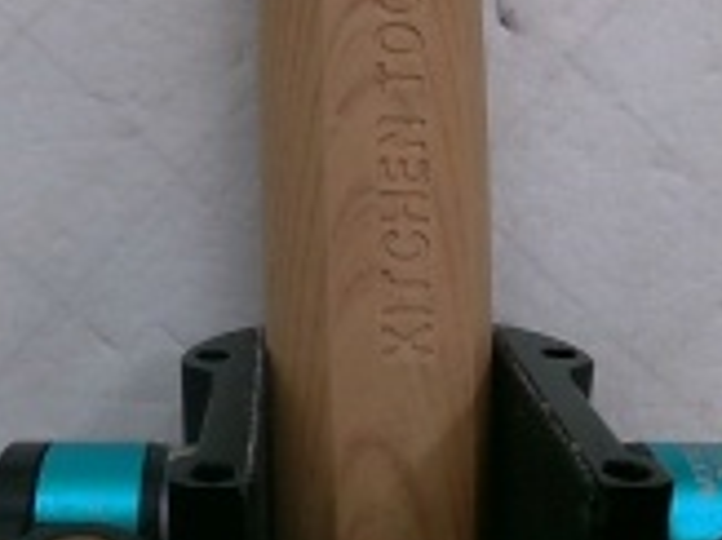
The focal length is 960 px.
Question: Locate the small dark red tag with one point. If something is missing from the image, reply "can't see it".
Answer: can't see it

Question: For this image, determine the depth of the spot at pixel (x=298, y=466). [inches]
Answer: 3.2 in

